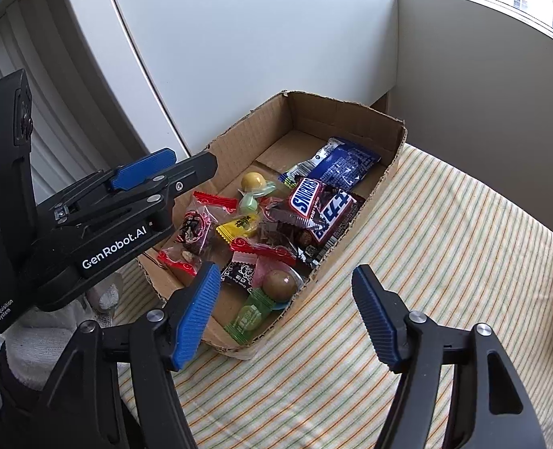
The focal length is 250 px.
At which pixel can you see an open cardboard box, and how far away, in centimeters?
(379, 119), 22.7 centimeters

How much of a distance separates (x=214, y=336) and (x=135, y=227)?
0.117m

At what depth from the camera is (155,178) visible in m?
0.126

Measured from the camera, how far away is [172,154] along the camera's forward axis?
0.184 metres

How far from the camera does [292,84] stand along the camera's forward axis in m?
0.337

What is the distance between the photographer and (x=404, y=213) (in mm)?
228

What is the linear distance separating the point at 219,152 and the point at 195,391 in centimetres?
24.2

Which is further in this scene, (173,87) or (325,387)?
(173,87)

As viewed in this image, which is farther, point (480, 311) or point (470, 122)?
point (470, 122)

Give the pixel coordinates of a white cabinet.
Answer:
(242, 31)

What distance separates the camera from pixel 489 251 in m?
0.179

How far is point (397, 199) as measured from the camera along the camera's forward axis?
238mm

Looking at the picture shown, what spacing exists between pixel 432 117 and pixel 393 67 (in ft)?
0.611

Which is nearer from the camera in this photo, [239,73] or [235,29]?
[235,29]

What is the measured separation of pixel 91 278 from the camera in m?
0.082

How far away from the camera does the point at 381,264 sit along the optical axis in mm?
206

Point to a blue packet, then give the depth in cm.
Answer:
[343, 162], 24.8 cm

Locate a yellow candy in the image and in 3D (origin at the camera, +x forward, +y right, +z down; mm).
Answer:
(240,226), at (231, -34, 2)

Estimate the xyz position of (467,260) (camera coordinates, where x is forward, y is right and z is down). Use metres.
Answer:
(0.183, 0.181, 0.039)

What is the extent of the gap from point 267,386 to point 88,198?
19.5 centimetres

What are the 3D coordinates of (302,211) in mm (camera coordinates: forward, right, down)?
(189, 20, -10)
